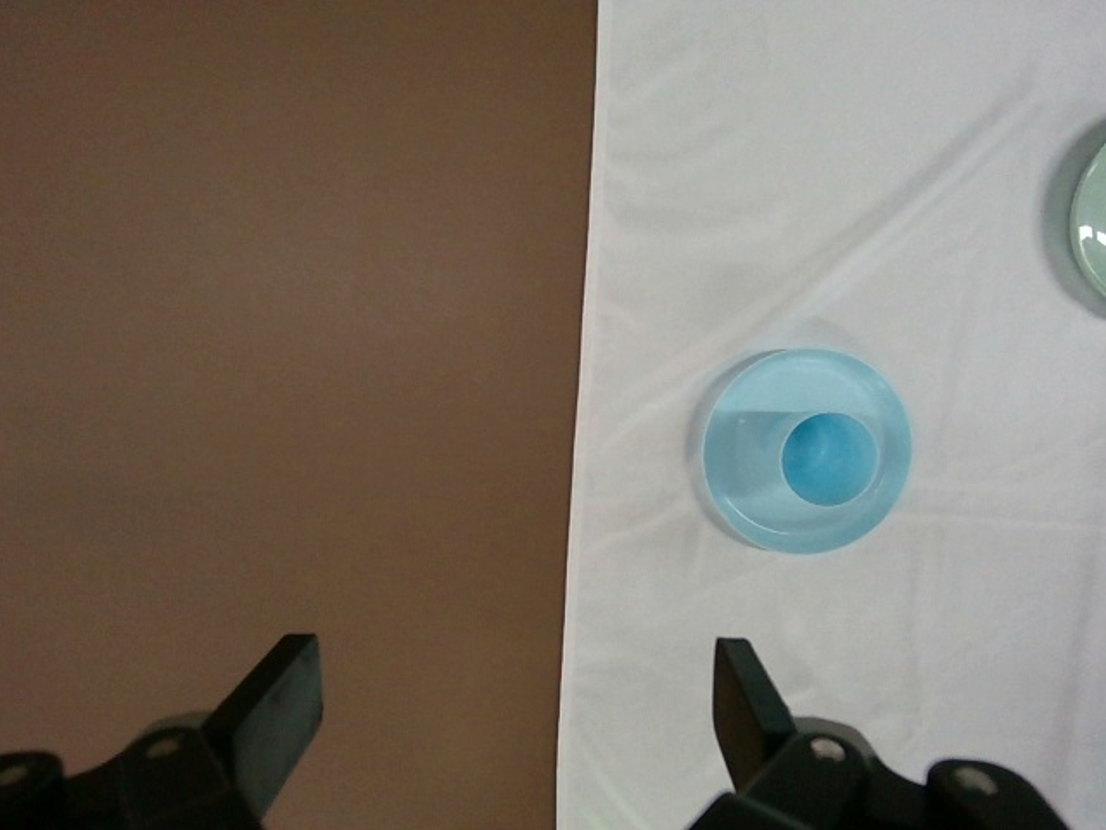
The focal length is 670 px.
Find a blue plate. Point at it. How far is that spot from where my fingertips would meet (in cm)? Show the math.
Where the fingertips would meet: at (516, 675), depth ≈ 16.4 cm
Blue plate: at (807, 422), depth ≈ 57.8 cm
Forward = object depth - fingertip depth = 57.8 - 16.4 = 41.4 cm
Right of the fingertips ≈ 22.6 cm
Down from the fingertips ≈ -6.2 cm
Total distance = √(forward² + right² + down²) = √(41.4² + 22.6² + (-6.2)²) = 47.6 cm
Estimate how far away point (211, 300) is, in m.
0.602
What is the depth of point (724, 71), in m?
0.568
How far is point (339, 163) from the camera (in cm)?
58.5
